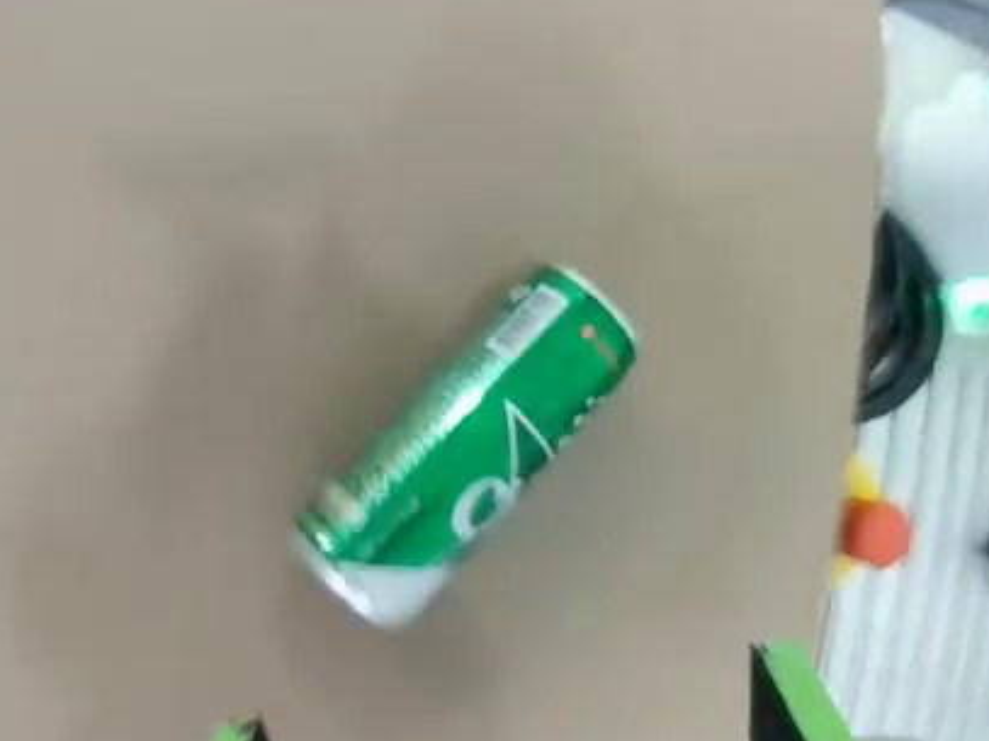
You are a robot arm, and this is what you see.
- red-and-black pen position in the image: can't see any red-and-black pen
- the can near x=470, y=440 longest visible dimension: 135mm
